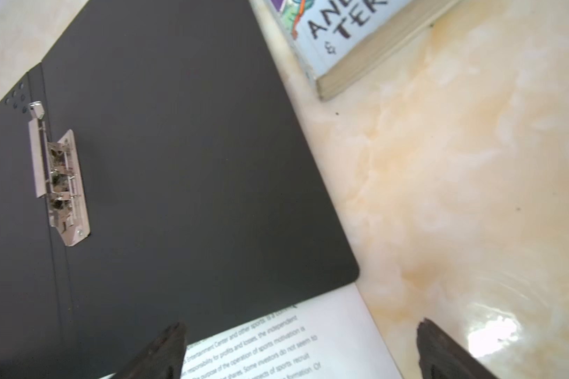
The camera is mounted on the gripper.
Reading the camera's view from left to right, is the gripper reached after the metal clip?
1. yes
2. no
Answer: 1. yes
Scanning the image like a line of English text, which would you come to first, the metal clip or the colourful paperback book?
1. the colourful paperback book
2. the metal clip
Answer: 2. the metal clip
Switching sharp focus from the colourful paperback book to the metal clip, should the focus distance move nearer or farther?
1. farther
2. nearer
Answer: 1. farther
